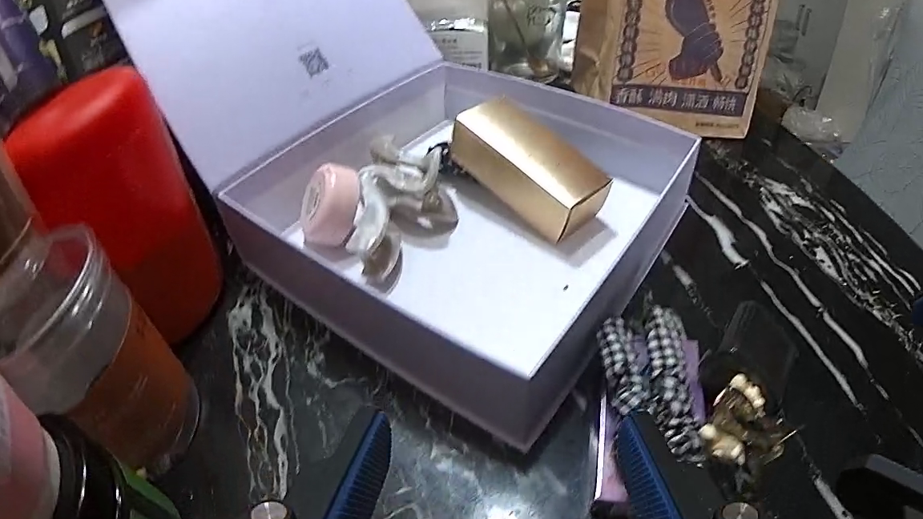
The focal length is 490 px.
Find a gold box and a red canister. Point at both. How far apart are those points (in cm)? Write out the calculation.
Gold box: at (533, 164), depth ≈ 28.9 cm
Red canister: at (109, 181), depth ≈ 17.5 cm
Difference in the image plane ≈ 20.6 cm
Depth difference = 28.9 − 17.5 = 11.4 cm
Distance = √(difference in the image plane² + depth difference²) = √(20.6² + 11.4²) = 23.5 cm
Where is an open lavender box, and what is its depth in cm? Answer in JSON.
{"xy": [535, 404], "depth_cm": 19.9}
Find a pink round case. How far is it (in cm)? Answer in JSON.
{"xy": [328, 206], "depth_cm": 27.2}
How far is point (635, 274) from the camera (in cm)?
26.2
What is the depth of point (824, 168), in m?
0.393
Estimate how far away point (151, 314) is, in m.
0.223
